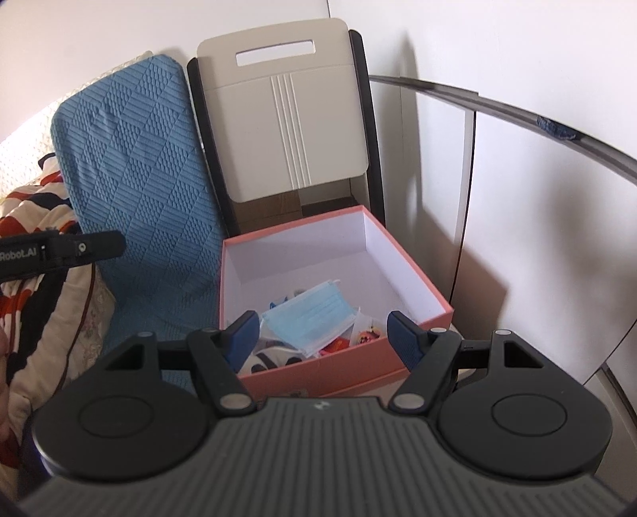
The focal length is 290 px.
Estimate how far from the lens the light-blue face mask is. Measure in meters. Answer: 0.454
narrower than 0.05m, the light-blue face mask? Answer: no
